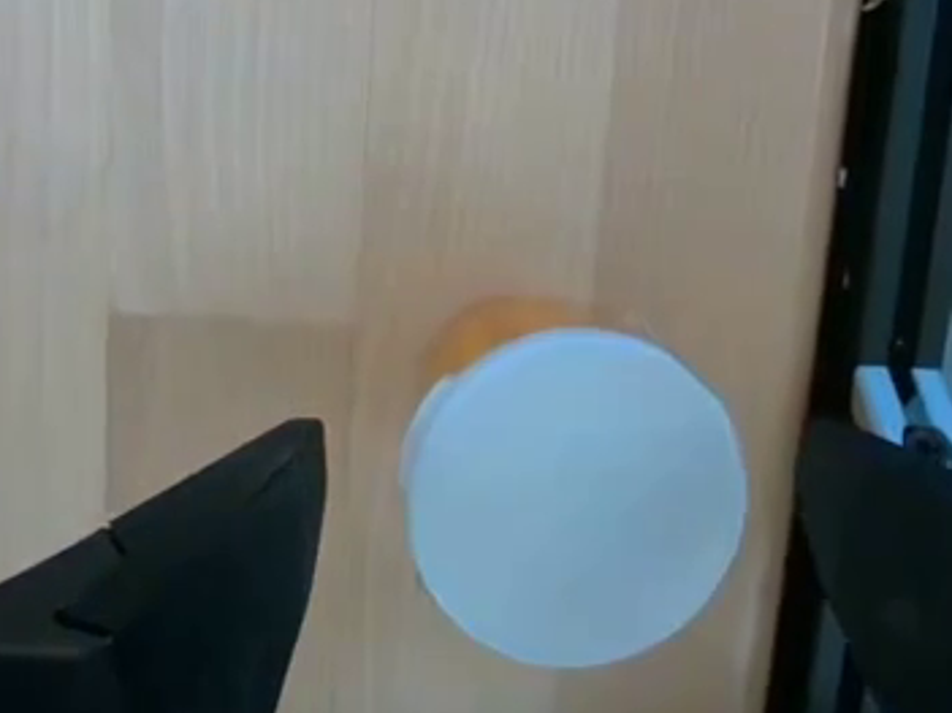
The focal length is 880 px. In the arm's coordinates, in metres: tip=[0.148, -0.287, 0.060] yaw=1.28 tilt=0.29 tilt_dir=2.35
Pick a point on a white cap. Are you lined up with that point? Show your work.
White cap: at (581, 494)
Going straight down, the gripper lands at: (557, 468)
Offset right in the image ≈ 0.003 m
Offset up in the image ≈ -0.003 m
Image right, in the arm's axes = (cos(yaw), sin(yaw)) = (cos(1.28), sin(1.28)) = (0.287, 0.958)
Image up, in the arm's axes = (-sin(yaw), cos(yaw)) = (-0.958, 0.287)
Move = offset right × image right + offset up × image up = 0.003 × (0.287, 0.958) + (-0.003) × (-0.958, 0.287) = (0.004, 0.002) m
New position = tip + move = (0.148, -0.287) + (0.004, 0.002) = (0.152, -0.285) m
Length of the move = √(0.004² + 0.002²) = 0.004 m
Lined up (within 0.02 m)? 0.004 < 0.02, so yes
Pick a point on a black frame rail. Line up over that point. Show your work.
Black frame rail: at (904, 142)
Going straight down, the gripper lands at: (557, 468)
Offset right in the image ≈ 0.085 m
Offset up in the image ≈ 0.046 m
Image right, in the arm's axes = (cos(yaw), sin(yaw)) = (cos(1.28), sin(1.28)) = (0.287, 0.958)
Image up, in the arm's axes = (-sin(yaw), cos(yaw)) = (-0.958, 0.287)
Move = offset right × image right + offset up × image up = 0.085 × (0.287, 0.958) + 0.046 × (-0.958, 0.287) = (-0.020, 0.095) m
New position = tip + move = (0.148, -0.287) + (-0.020, 0.095) = (0.128, -0.192) m
Length of the move = √((-0.020)² + 0.095²) = 0.097 m
Already lined up (within 0.02 m)? 0.097 ≥ 0.02, so no
